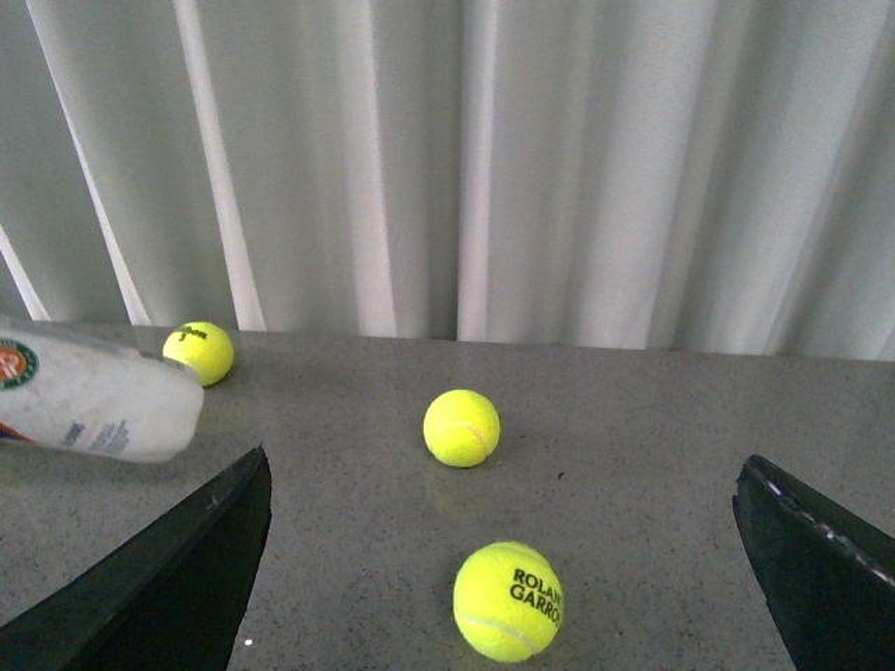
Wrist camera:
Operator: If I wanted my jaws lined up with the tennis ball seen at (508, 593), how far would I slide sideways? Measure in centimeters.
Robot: Right: 2.6 cm
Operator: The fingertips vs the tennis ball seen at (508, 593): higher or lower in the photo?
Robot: Higher
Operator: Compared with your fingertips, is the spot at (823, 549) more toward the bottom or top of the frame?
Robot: Bottom
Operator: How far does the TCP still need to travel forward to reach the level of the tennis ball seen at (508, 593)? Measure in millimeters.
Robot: Around 129 mm
